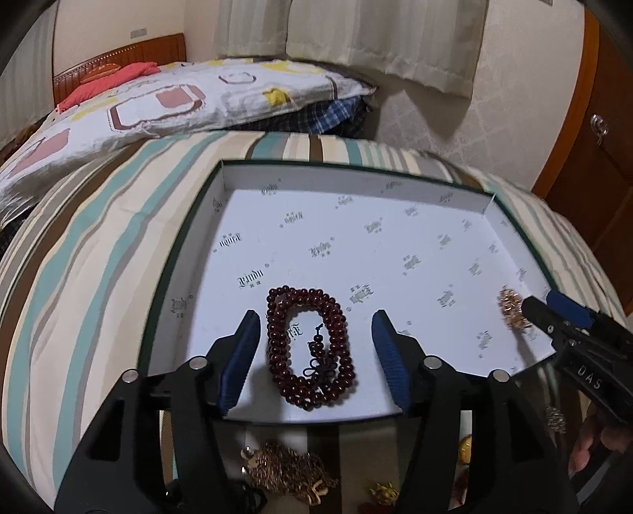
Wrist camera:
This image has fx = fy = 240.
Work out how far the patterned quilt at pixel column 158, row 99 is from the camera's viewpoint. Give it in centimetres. 43.3
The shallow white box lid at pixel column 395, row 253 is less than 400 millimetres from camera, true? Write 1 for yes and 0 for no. 1
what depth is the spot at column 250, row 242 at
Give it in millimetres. 187
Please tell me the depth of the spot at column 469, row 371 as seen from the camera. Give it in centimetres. 13.2
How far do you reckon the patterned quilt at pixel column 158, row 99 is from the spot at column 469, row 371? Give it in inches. 30.3
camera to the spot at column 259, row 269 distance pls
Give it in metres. 0.171
